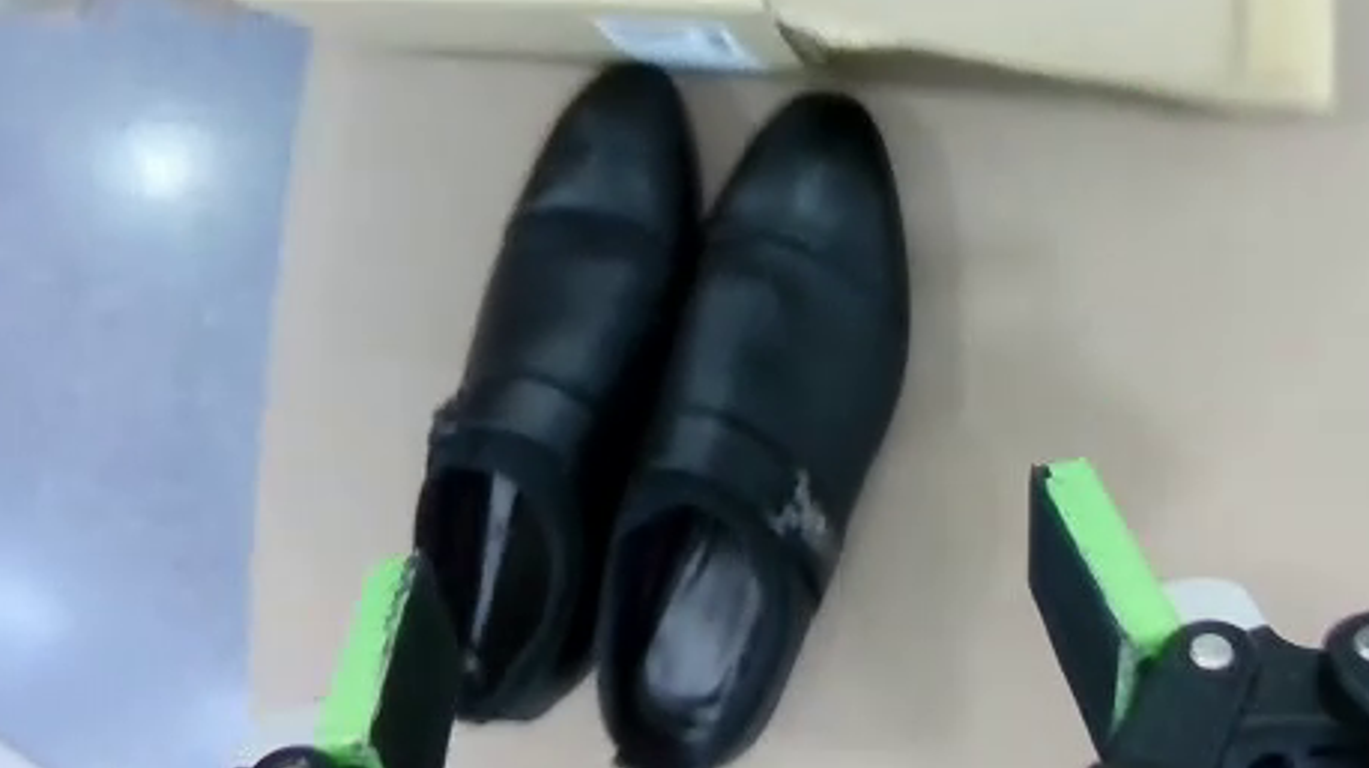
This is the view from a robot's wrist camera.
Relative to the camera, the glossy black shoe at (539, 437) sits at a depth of 37.8 centimetres.
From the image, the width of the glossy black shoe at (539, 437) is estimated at 7.2 centimetres.
